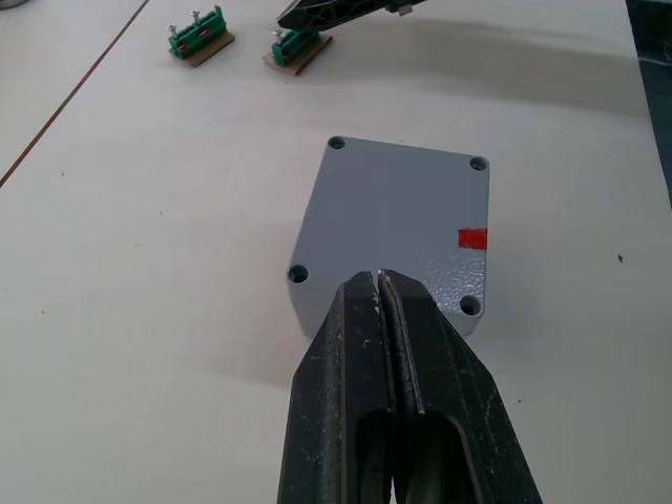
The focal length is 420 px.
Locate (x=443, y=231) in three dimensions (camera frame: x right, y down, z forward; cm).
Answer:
(4.0, -0.7, 15.5)

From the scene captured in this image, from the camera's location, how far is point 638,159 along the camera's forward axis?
0.818 ft

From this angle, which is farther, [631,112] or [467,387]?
[631,112]

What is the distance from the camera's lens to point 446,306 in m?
0.141

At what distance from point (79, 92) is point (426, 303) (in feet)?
1.063

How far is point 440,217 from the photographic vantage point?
0.518 feet

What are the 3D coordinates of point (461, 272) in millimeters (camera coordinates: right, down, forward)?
(44, 8, 146)

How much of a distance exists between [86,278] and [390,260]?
16.8 cm

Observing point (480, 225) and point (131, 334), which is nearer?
point (480, 225)

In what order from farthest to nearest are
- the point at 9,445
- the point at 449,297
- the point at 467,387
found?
the point at 9,445, the point at 449,297, the point at 467,387

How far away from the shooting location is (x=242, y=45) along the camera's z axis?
0.313 m

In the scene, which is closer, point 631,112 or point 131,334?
point 131,334

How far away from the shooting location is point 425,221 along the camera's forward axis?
0.517 feet

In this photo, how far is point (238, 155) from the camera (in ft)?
0.844

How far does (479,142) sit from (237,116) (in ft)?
0.519

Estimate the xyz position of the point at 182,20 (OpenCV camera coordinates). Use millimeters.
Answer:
(-128, -189, 334)

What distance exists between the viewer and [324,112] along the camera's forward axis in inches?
10.75

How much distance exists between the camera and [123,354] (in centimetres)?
19.6

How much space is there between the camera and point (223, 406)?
0.597ft

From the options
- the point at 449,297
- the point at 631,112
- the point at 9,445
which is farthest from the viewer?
the point at 631,112

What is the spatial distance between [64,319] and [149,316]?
0.045 metres

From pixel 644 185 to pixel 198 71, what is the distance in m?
0.303

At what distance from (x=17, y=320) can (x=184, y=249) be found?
0.090 meters
